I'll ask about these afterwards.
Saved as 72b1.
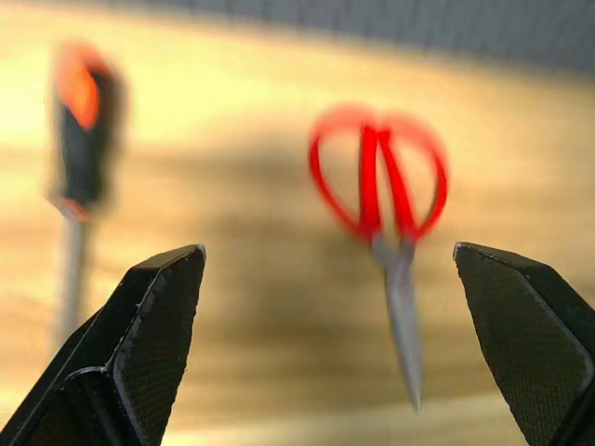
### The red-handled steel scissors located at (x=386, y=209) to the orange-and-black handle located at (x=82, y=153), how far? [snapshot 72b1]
15.9 cm

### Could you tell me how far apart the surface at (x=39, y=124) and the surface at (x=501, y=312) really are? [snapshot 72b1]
20.5 cm

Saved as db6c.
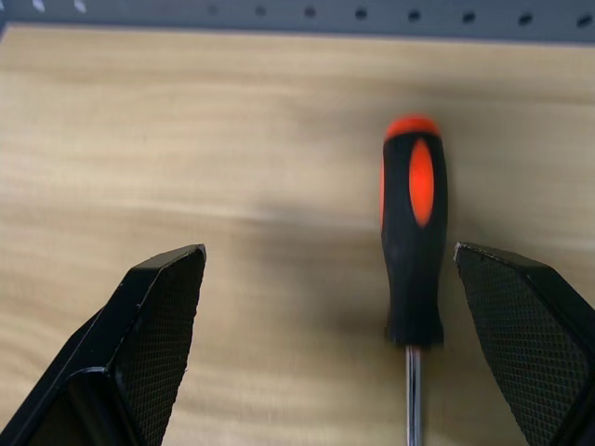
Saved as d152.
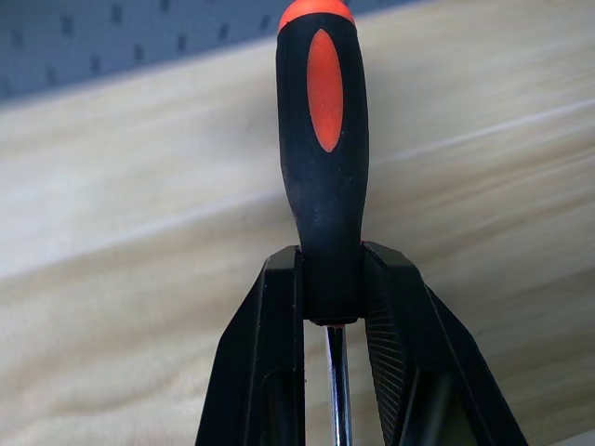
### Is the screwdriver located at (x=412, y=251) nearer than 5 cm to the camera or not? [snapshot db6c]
No

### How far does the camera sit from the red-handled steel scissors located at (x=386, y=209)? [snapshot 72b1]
20.9 cm

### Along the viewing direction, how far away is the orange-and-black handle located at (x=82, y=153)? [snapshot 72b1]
17.3 cm

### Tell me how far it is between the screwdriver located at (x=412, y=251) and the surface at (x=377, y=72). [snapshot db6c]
9.2 cm

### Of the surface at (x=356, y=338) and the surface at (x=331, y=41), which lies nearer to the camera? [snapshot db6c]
The surface at (x=356, y=338)

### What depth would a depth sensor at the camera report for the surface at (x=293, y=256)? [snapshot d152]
8.9 cm

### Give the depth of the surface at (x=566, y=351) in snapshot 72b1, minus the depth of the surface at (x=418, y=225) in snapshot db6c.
-6.8 cm

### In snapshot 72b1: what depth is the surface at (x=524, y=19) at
28.7 cm

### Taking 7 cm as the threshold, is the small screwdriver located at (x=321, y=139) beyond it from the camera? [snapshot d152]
Yes

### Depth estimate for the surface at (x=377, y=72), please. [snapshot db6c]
17.2 cm

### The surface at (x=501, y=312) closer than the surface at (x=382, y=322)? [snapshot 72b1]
Yes

